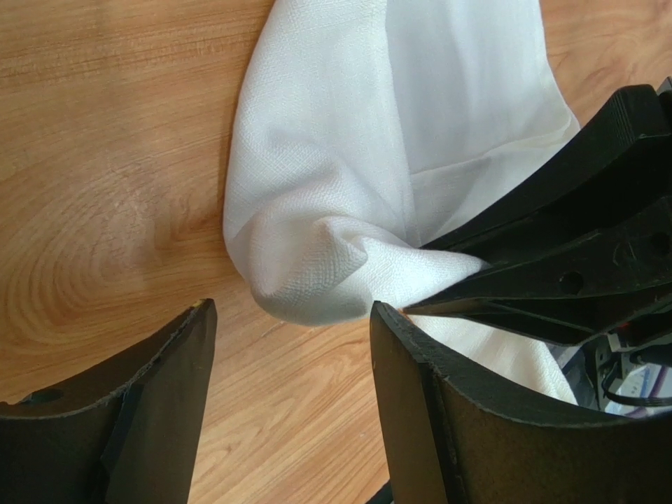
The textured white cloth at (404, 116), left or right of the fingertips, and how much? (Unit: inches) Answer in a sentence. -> The horizontal offset in the image from the tool tip to the textured white cloth at (404, 116) is 2.2 inches to the right.
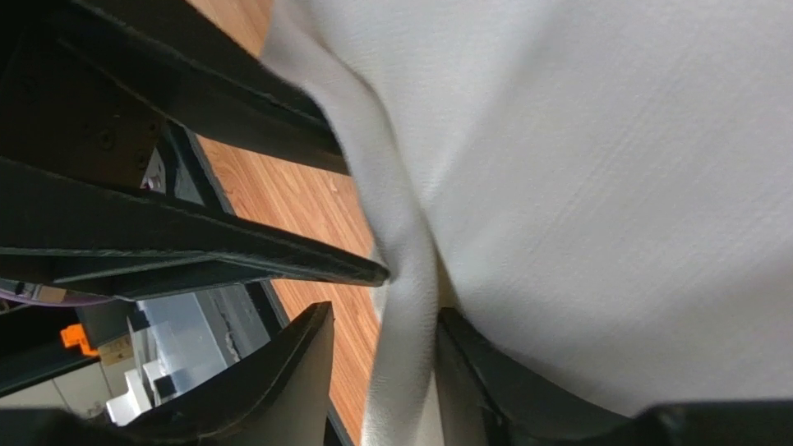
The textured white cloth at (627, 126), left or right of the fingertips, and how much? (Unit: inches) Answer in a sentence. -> The horizontal offset in the image from the tool tip to the textured white cloth at (627, 126) is 1.6 inches to the right.
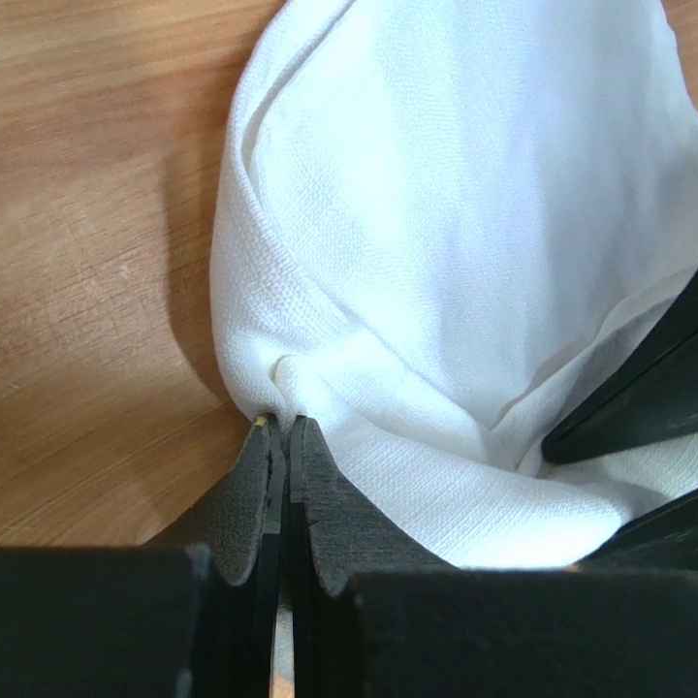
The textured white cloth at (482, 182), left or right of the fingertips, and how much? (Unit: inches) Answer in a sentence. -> The horizontal offset in the image from the tool tip to the textured white cloth at (482, 182) is 2.2 inches to the right.
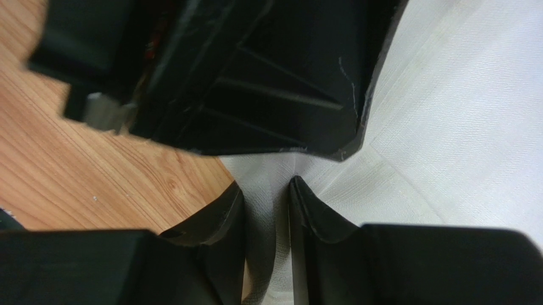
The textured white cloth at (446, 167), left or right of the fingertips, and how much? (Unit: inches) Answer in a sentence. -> The horizontal offset in the image from the tool tip to the textured white cloth at (446, 167) is 4.3 inches to the right.
